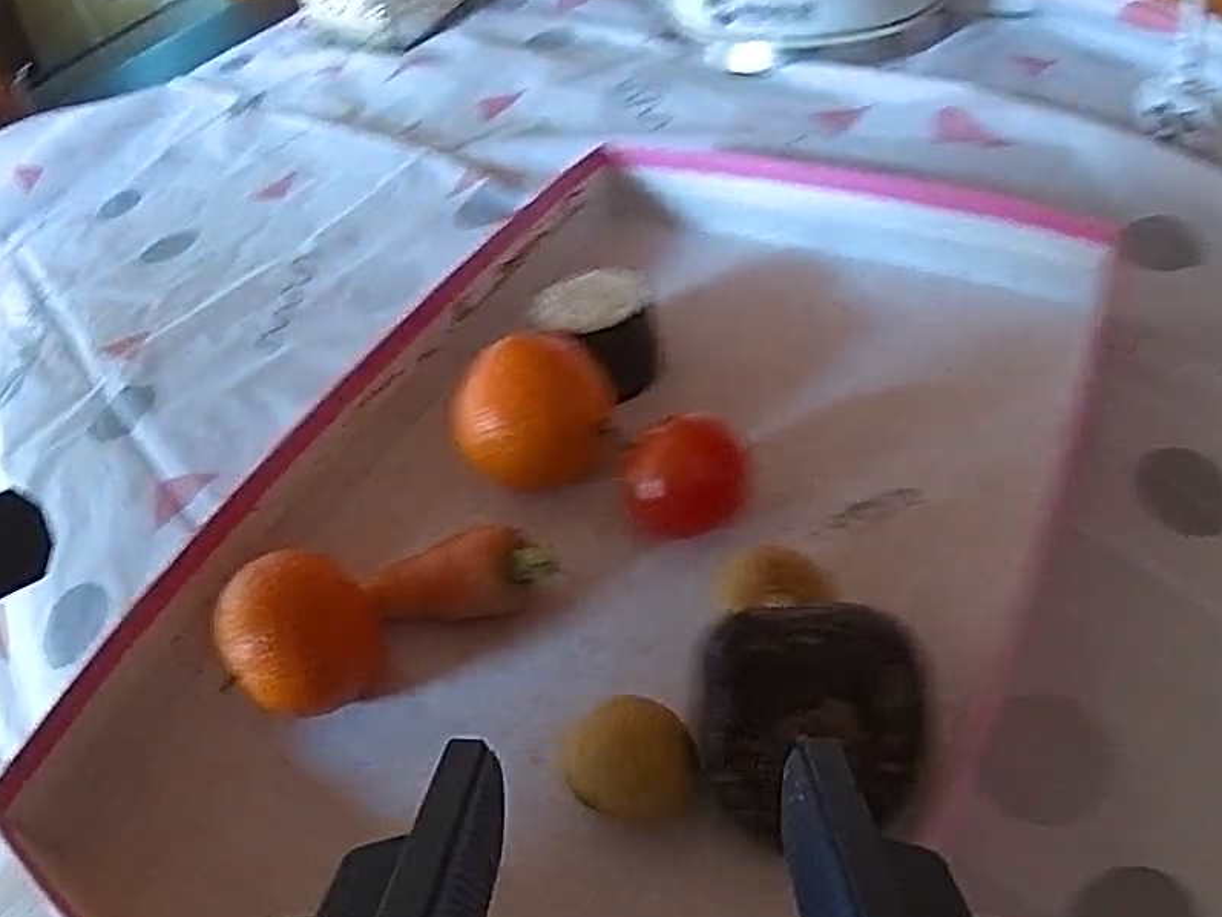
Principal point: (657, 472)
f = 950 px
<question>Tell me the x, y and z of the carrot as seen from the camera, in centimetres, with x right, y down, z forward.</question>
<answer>(-3.7, 1.4, 21.6)</answer>
